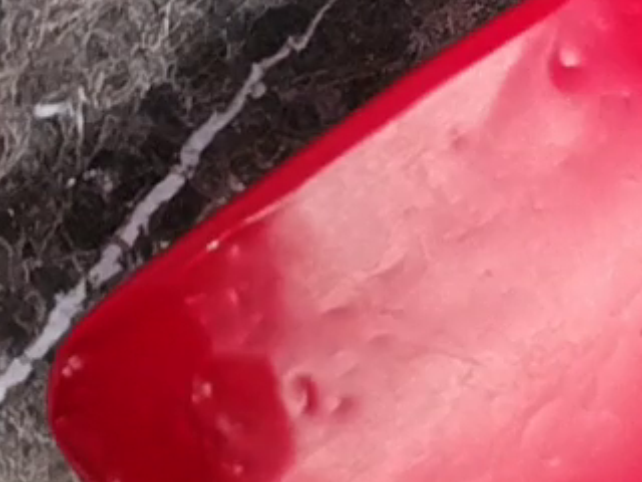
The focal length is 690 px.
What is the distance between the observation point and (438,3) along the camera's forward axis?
193 millimetres

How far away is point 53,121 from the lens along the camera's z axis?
17.9 cm

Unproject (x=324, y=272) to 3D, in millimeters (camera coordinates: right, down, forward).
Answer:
(1, 6, 127)

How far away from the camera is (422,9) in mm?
193

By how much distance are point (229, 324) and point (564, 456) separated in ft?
0.251

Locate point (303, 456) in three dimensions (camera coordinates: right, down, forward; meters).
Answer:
(-0.003, 0.041, 0.128)

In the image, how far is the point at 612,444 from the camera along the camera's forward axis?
138 millimetres

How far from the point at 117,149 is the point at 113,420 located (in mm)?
86

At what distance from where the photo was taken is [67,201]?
7.12 inches

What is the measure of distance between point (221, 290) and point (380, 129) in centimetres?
4.2

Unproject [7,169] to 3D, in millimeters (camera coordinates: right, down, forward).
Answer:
(-87, -20, 178)

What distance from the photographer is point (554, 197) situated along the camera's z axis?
0.436 feet

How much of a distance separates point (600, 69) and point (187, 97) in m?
0.108

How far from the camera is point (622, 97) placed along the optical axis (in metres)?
0.134

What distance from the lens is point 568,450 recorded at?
13.6 cm

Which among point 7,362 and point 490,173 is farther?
point 7,362

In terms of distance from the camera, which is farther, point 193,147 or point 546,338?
point 193,147

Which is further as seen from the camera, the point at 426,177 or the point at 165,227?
the point at 165,227

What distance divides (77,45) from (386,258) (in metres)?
0.111

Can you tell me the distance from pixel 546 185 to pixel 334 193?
1.70 inches

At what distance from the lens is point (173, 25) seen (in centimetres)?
18.2
